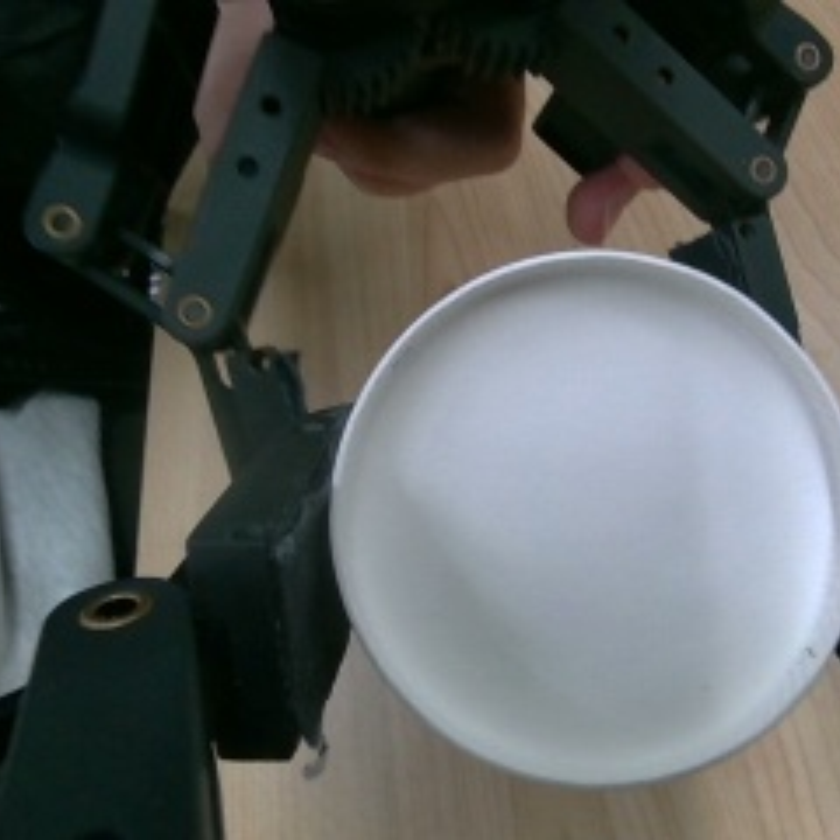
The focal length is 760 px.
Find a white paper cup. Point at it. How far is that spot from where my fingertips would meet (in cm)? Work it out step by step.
Where the fingertips would meet: at (576, 464), depth ≈ 11.2 cm
White paper cup: at (596, 481), depth ≈ 7.9 cm
Ahead = object depth - fingertip depth = 7.9 - 11.2 = -3.3 cm
Right of the fingertips ≈ -0.1 cm
Down from the fingertips ≈ 0.0 cm
Distance = √(ahead² + right² + down²) = √((-3.3)² + (-0.1)² + 0.0²) = 3.3 cm
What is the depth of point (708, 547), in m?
0.078
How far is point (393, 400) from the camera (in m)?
0.080
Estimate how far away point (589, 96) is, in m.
0.135
